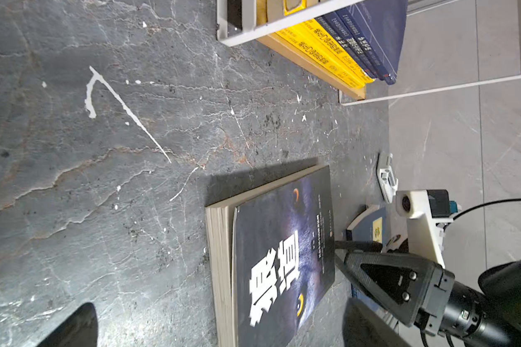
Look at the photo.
A hand sweeping in sideways from the right side of the frame would come level with which one first, the blue book at pixel (373, 19) or the larger black book at pixel (271, 228)? the blue book
Cropping in from just one edge, from which edge, bottom or top, would the blue book at pixel (373, 19) survive longer than the larger black book at pixel (271, 228)? bottom
If a tool must reach the blue book at pixel (373, 19) from the side not facing the larger black book at pixel (271, 228), is that right or left, from the camera's view? right
